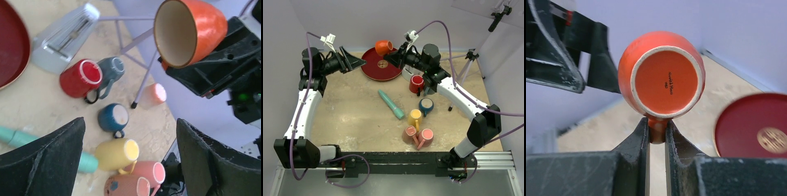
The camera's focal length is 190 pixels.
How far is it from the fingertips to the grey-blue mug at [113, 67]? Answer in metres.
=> 0.414 m
